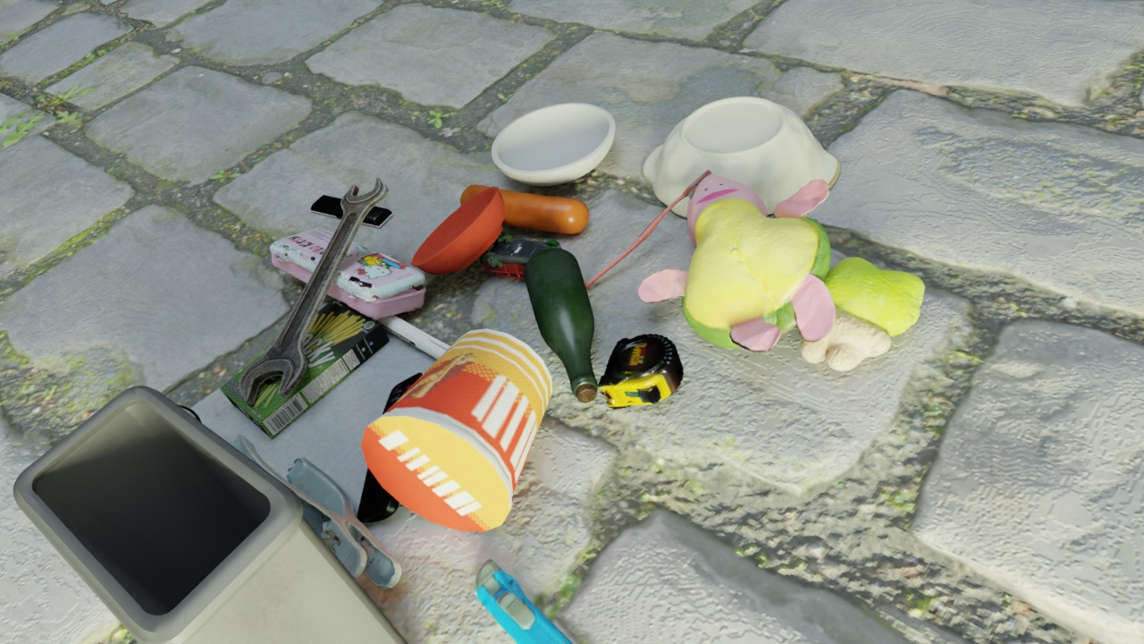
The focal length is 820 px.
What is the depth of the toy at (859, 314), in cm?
68.8
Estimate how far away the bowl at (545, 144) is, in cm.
97.4
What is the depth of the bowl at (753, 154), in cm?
88.4
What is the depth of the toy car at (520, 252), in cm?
84.7
